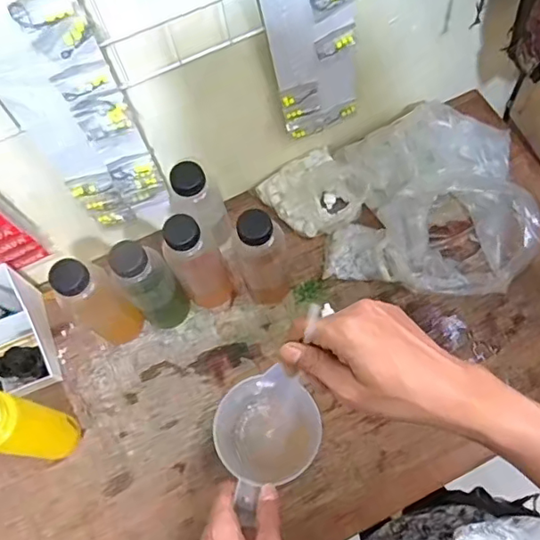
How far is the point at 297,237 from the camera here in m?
0.799

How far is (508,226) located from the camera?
718 mm

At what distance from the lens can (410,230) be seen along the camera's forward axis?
2.435 ft

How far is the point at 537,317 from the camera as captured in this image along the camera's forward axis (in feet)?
2.377

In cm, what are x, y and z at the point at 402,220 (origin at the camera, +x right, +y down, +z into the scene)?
(18.3, -6.8, 74.9)

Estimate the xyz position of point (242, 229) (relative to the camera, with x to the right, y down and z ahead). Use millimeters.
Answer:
(-30, -45, 618)

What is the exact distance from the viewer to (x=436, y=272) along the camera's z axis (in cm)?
73.7

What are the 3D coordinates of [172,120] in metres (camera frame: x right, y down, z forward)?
(-0.119, -0.182, 0.679)

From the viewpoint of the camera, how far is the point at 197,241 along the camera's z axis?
0.623m

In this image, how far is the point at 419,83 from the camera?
81.0 cm

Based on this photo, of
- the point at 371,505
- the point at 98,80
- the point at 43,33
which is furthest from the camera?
the point at 371,505

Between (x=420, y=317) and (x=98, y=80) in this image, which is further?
(x=420, y=317)

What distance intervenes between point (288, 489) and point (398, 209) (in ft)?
1.298

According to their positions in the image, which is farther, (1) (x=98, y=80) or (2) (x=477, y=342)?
(2) (x=477, y=342)

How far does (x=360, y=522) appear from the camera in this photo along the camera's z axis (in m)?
0.657

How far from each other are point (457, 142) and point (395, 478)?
0.460m

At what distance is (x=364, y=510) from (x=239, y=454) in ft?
0.618

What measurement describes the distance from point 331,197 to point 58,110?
411mm

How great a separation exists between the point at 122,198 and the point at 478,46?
55.5cm

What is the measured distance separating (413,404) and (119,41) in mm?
423

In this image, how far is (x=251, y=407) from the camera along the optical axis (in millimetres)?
629

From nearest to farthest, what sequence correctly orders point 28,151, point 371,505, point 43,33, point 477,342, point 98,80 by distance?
1. point 43,33
2. point 98,80
3. point 28,151
4. point 371,505
5. point 477,342
